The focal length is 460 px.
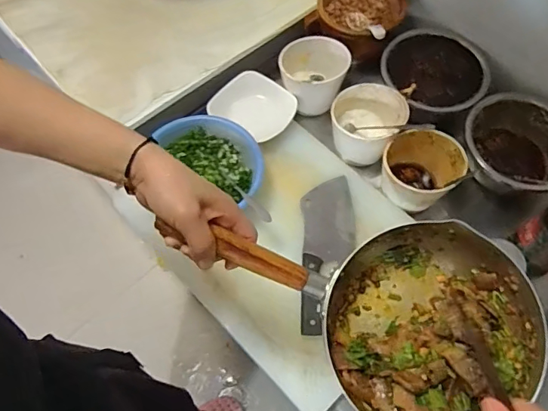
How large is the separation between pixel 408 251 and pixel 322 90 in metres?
0.36

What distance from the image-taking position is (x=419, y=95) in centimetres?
73.9

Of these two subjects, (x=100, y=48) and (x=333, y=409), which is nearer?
(x=333, y=409)

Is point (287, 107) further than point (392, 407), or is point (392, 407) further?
point (287, 107)

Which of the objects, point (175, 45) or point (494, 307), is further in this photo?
point (175, 45)

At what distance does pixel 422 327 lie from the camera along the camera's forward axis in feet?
1.59

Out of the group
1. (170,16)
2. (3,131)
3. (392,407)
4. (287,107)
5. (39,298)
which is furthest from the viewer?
(39,298)

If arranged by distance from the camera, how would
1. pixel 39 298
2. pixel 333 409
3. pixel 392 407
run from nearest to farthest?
pixel 392 407 → pixel 333 409 → pixel 39 298

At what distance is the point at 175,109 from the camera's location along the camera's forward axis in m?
0.75

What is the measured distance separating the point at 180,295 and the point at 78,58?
853mm

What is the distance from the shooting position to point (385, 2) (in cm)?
83.1

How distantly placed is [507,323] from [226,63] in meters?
0.57

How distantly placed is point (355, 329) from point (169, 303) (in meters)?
1.03

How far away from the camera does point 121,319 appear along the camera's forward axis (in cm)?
138.9

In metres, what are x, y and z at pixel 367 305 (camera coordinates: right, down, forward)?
(0.100, 0.107, 0.497)

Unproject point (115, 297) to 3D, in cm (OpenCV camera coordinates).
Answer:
(-48.7, 28.1, 142.3)

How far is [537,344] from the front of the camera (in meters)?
0.43

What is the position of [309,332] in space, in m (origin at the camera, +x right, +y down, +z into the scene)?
(0.047, 0.165, 0.602)

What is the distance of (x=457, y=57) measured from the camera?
29.59 inches

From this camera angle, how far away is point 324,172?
74.1 centimetres

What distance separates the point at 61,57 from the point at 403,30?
1.831 ft

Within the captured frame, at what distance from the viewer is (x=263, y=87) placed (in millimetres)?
770

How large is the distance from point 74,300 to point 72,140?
1.17m
